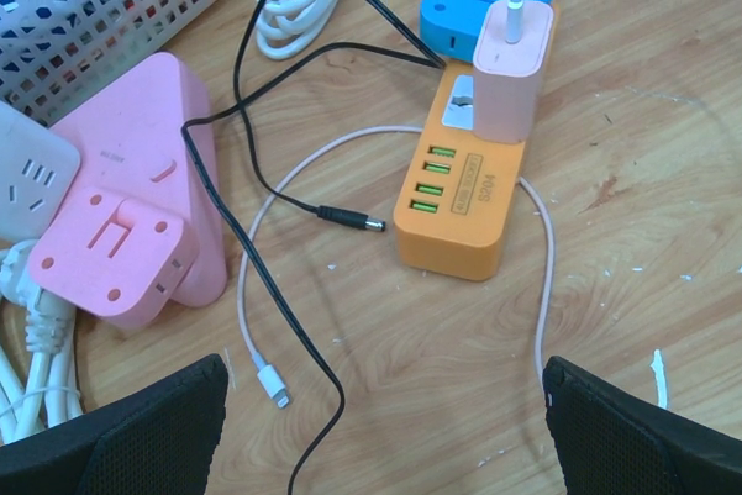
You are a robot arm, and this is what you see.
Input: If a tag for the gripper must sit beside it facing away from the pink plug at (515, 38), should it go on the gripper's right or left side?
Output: left
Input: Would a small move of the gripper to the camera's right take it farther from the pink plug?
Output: no
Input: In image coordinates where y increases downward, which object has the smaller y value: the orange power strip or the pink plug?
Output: the pink plug
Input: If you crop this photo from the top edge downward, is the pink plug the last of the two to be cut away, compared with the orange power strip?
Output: no
